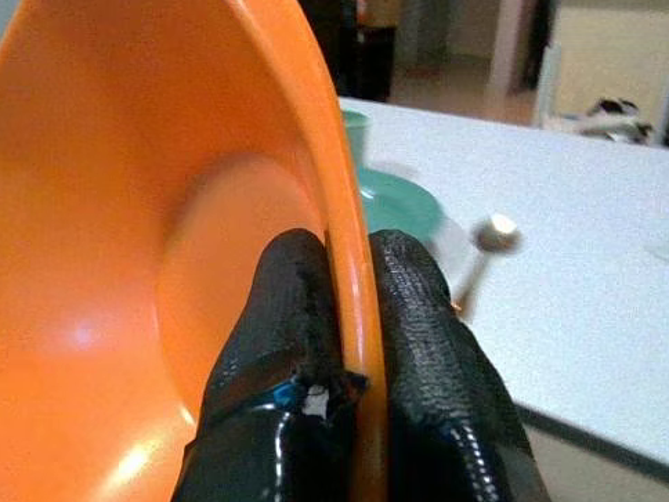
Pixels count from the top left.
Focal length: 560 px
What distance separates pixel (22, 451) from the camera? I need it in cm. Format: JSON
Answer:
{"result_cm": 17.7}
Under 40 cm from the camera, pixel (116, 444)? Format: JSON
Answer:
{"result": true}
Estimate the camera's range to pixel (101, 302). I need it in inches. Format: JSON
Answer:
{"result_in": 7.3}
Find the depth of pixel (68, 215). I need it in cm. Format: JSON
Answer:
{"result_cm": 17.9}
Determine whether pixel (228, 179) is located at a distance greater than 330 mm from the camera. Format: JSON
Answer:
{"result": false}
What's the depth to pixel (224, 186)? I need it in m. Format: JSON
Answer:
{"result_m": 0.142}
